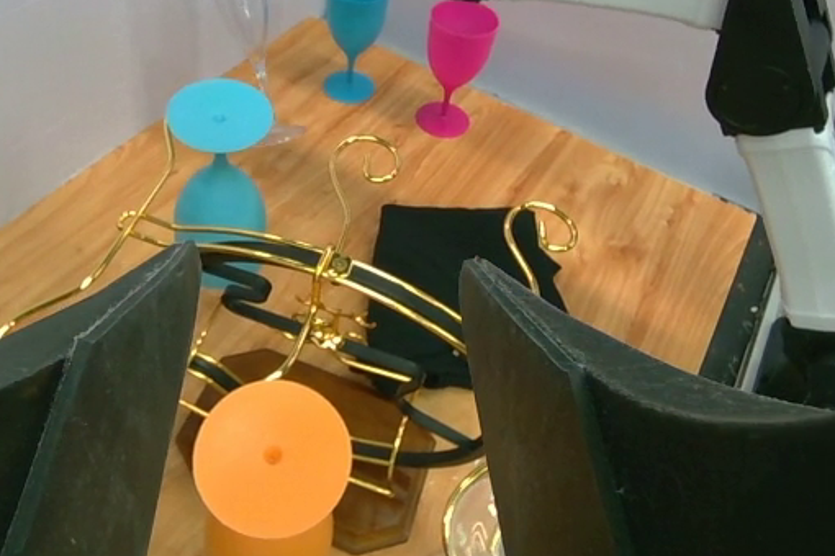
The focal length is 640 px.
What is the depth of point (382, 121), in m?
0.889
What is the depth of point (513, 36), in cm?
92.6
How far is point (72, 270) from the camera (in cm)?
69.8
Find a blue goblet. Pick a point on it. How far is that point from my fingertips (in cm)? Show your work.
Where the fingertips would meet: at (324, 263), depth ≈ 14.9 cm
Blue goblet: at (216, 116), depth ≈ 45.9 cm
Forward = object depth - fingertip depth = 45.9 - 14.9 = 31.0 cm
Right of the fingertips ≈ -7.9 cm
Down from the fingertips ≈ -6.7 cm
Straight-line distance = sqrt(forward^2 + right^2 + down^2) = sqrt(31.0^2 + (-7.9)^2 + (-6.7)^2) = 32.7 cm
